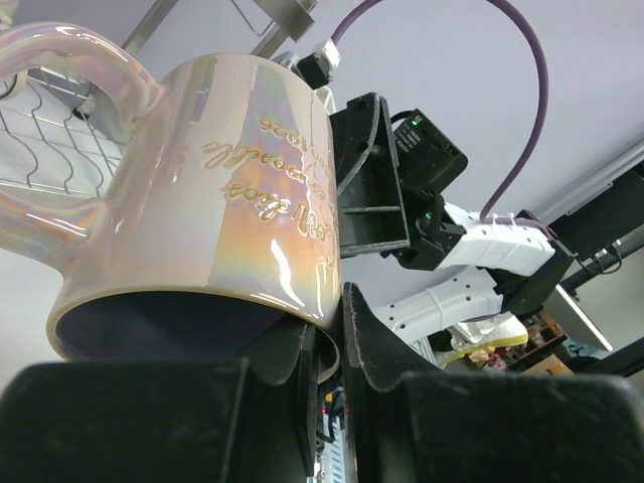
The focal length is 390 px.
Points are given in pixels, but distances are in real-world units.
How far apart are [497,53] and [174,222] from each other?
0.738 metres

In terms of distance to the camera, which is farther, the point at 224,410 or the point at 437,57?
the point at 437,57

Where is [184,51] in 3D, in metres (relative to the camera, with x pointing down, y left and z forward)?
(-0.313, 0.234, 0.641)

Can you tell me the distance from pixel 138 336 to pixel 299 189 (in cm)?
7.3

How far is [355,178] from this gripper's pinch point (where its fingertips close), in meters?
0.107

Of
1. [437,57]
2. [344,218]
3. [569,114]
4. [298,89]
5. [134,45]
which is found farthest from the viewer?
[569,114]

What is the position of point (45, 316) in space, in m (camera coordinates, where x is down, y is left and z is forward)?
(0.073, 0.276, 0.382)

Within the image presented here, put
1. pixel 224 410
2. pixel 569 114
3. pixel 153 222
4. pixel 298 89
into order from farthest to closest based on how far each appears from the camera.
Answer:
1. pixel 569 114
2. pixel 298 89
3. pixel 153 222
4. pixel 224 410

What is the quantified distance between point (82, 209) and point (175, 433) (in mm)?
95

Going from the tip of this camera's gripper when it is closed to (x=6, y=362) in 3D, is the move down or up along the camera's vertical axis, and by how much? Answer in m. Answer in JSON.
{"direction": "down", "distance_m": 0.084}

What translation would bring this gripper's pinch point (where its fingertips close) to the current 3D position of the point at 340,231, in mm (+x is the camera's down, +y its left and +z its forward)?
(-25, -6, 66)

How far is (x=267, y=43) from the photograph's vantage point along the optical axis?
0.456m

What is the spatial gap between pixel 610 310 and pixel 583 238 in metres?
3.840

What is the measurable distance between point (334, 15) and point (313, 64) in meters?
0.416

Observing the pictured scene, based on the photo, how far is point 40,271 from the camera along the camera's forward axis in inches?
16.07

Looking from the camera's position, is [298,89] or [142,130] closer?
[142,130]

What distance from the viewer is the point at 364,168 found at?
0.248 metres

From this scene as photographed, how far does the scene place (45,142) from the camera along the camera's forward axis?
464 millimetres

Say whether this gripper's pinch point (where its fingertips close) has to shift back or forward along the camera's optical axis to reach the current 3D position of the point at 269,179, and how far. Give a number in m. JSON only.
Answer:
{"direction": "back", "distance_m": 0.038}

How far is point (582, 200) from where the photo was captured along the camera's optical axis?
0.812 m

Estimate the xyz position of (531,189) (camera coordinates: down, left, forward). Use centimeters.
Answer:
(-11.0, -42.8, 81.6)

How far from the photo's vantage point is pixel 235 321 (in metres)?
0.145

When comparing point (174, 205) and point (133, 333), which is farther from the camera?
point (133, 333)

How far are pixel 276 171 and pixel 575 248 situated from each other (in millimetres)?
1001

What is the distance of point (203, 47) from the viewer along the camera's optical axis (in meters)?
0.640

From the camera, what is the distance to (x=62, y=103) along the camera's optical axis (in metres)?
0.562

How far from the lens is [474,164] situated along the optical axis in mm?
774
